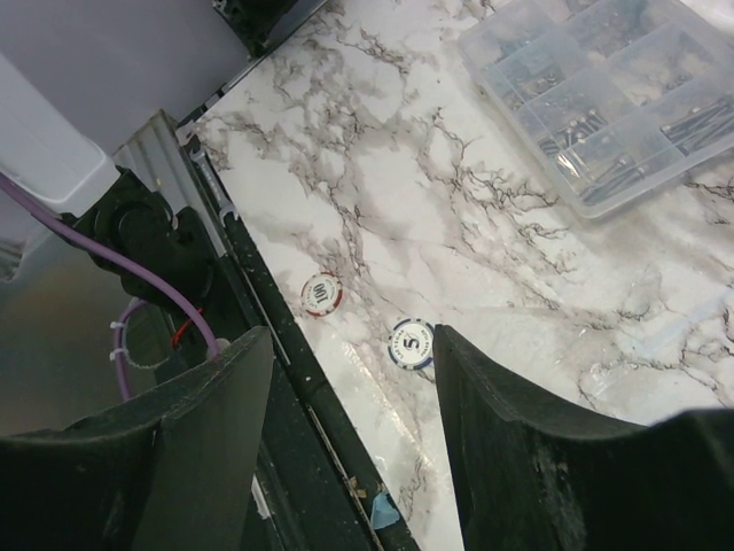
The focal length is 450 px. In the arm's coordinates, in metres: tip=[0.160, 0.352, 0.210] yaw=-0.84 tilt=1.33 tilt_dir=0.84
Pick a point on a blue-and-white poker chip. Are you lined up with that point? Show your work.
Blue-and-white poker chip: at (411, 338)
Where the gripper would land if it went straight down: (471, 415)
Error right in the picture ≈ -0.039 m
Error up in the picture ≈ 0.059 m
Picture right, in the arm's axes = (cos(yaw), sin(yaw)) = (cos(-0.84), sin(-0.84)) = (0.667, -0.745)
Picture up, in the arm's axes = (-sin(yaw), cos(yaw)) = (0.745, 0.667)
Move = error right * picture right + error up * picture up = -0.039 * (0.667, -0.745) + 0.059 * (0.745, 0.667) = (0.018, 0.068) m
Goal = tip + move = (0.160, 0.352) + (0.018, 0.068) = (0.178, 0.420) m
Distance to move = sqrt(0.018^2 + 0.068^2) = 0.070 m
Lined up (within 0.02 m)? 0.070 >= 0.02, so no
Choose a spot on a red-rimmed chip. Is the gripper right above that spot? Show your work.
Red-rimmed chip: at (322, 292)
Where the gripper would land if it went straight down: (471, 415)
Error right in the picture ≈ -0.118 m
Error up in the picture ≈ 0.111 m
Picture right, in the arm's axes = (cos(yaw), sin(yaw)) = (cos(-0.84), sin(-0.84)) = (0.667, -0.745)
Picture up, in the arm's axes = (-sin(yaw), cos(yaw)) = (0.745, 0.667)
Move = error right * picture right + error up * picture up = -0.118 * (0.667, -0.745) + 0.111 * (0.745, 0.667) = (0.004, 0.162) m
Goal = tip + move = (0.160, 0.352) + (0.004, 0.162) = (0.164, 0.514) m
Distance to move = sqrt(0.004^2 + 0.162^2) = 0.162 m
Lined up (within 0.02 m)? 0.162 >= 0.02, so no
